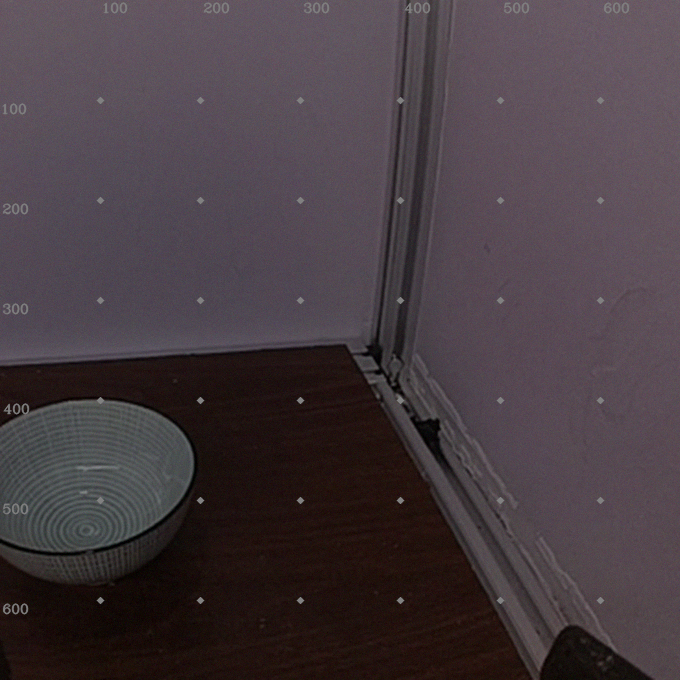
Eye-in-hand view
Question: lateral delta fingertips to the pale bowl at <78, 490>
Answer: left 3.9 inches

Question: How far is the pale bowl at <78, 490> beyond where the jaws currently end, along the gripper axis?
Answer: about 7.5 inches

